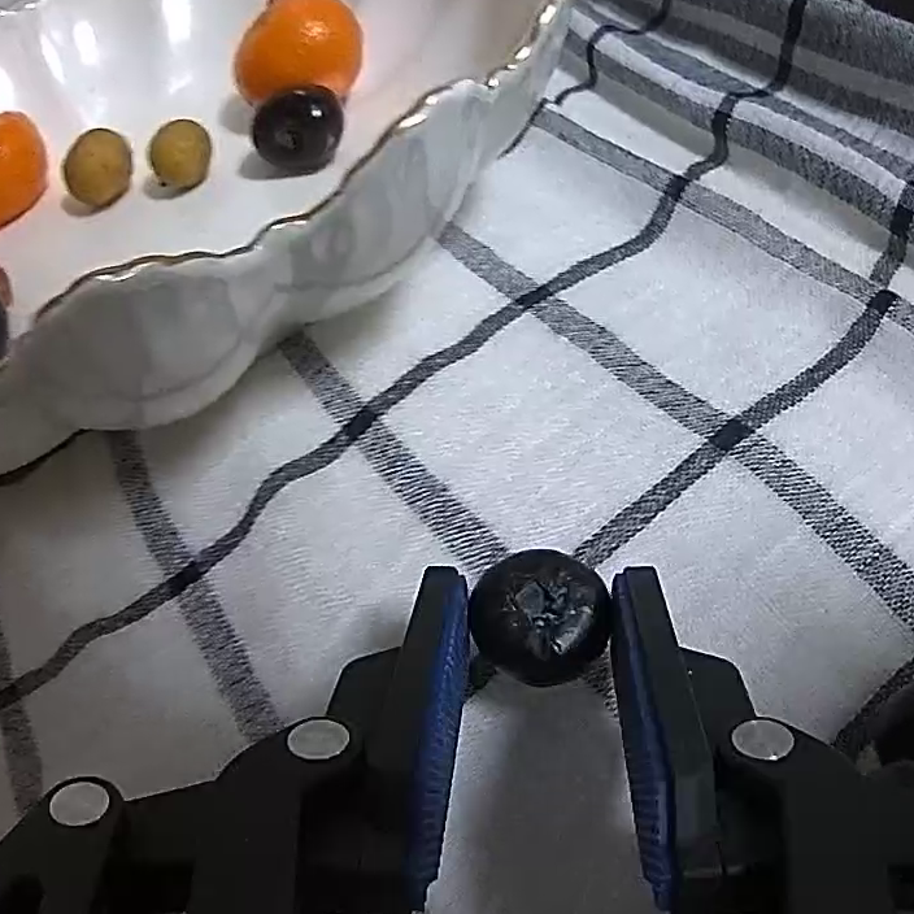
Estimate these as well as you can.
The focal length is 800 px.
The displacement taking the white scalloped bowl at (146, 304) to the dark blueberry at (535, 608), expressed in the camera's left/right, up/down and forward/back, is 0.060 meters to the right, 0.046 meters down and 0.005 meters forward.
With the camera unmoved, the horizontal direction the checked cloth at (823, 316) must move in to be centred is left.
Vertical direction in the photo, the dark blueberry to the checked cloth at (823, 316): up.
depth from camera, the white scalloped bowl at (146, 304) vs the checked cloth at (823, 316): closer
